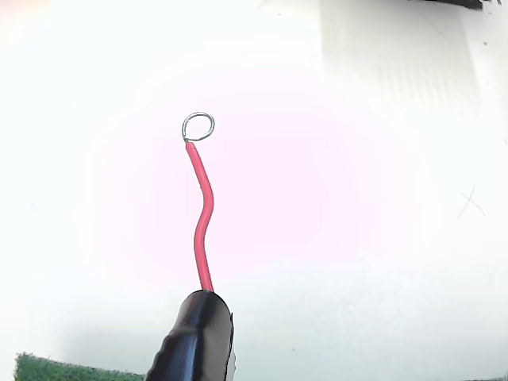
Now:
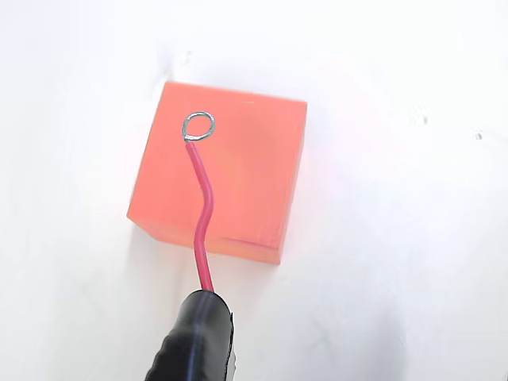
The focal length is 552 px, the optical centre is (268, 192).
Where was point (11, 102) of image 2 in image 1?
out of view
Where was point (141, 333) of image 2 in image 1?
out of view
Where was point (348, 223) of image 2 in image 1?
out of view
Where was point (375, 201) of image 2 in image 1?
out of view
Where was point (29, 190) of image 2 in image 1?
out of view
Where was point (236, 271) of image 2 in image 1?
out of view
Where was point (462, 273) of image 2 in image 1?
out of view
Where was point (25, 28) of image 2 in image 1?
out of view
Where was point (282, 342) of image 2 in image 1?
out of view
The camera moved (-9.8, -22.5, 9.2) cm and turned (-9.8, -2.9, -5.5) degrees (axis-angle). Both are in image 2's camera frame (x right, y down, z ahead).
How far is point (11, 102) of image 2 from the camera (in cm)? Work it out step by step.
Match in image 1: out of view, so can't triangulate
Depth ≈ 19.2 cm
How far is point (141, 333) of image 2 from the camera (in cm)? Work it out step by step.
Match in image 1: out of view, so can't triangulate
Depth ≈ 16.7 cm
